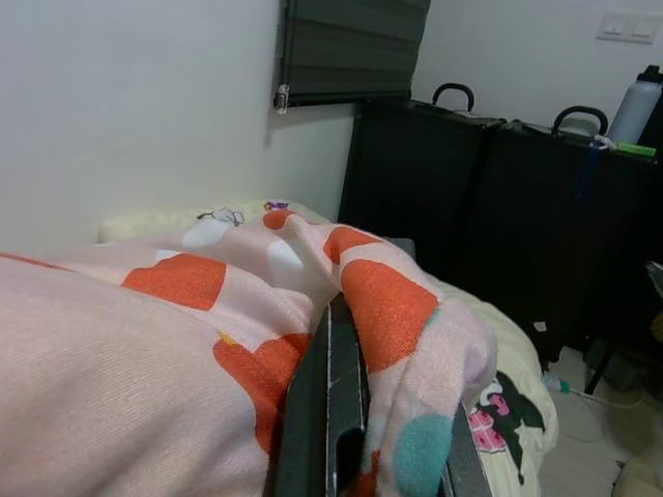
The distance between the lens and the spot at pixel (479, 434) is 67.1cm.
The pillow seen at (156, 343) has a depth from the camera of 7.3cm.
From the look of it, the spot at pixel (64, 380) is 6.1cm from the camera.
